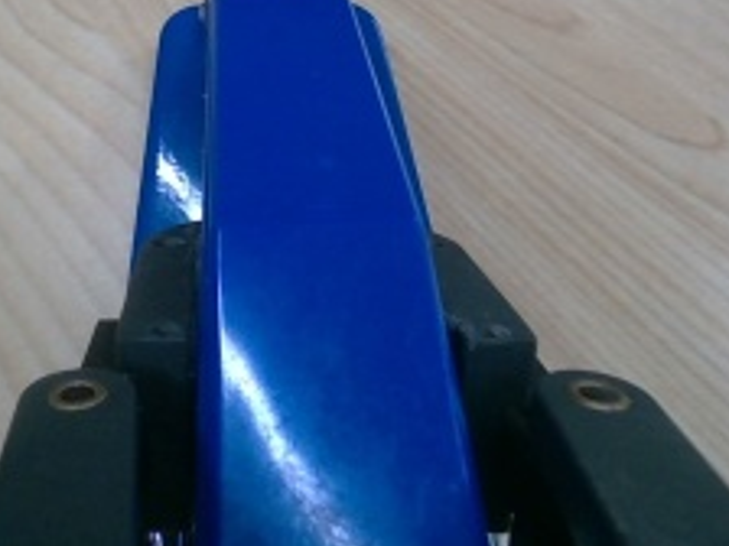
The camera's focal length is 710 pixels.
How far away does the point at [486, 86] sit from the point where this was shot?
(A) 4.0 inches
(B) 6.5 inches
B
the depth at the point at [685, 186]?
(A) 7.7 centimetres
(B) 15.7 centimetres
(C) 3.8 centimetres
B
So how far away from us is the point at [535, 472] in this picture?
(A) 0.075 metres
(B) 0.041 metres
A
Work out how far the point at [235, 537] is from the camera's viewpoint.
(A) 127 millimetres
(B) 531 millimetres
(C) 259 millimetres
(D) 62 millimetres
D
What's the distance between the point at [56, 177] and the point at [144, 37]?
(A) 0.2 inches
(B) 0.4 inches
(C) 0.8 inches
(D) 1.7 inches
D
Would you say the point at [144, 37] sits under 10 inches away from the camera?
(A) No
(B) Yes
B
